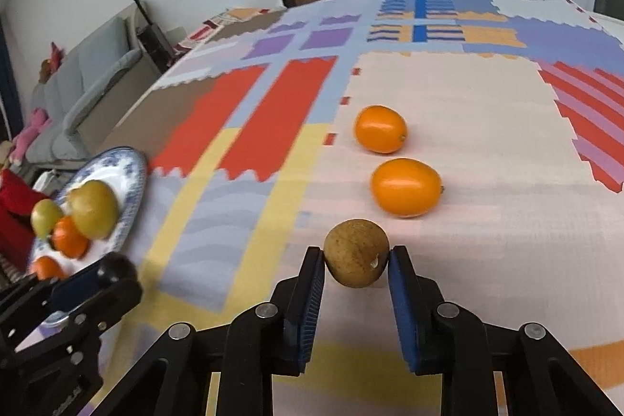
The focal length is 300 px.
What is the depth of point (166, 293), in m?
0.15
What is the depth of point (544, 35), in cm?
29.7
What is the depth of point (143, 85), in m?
1.54
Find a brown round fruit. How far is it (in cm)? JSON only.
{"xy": [355, 252], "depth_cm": 10.8}
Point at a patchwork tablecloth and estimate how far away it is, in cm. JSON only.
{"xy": [471, 114], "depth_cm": 21.1}
